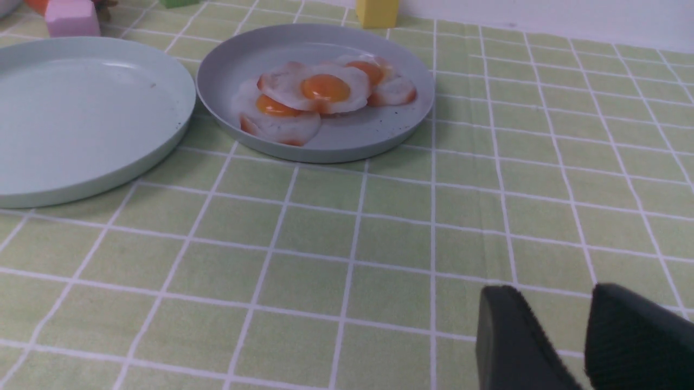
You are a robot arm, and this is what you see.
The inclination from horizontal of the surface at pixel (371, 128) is 2 degrees.
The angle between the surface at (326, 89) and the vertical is 84 degrees.
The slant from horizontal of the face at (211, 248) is 0 degrees.
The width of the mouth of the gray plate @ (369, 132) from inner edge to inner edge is 172 millimetres.
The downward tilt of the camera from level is 43 degrees.
